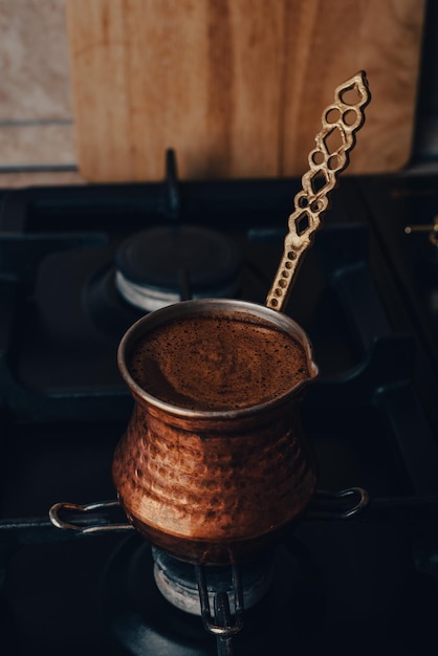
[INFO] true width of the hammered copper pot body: 2.9 in
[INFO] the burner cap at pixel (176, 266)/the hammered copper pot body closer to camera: The hammered copper pot body
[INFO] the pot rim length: 3.0 in
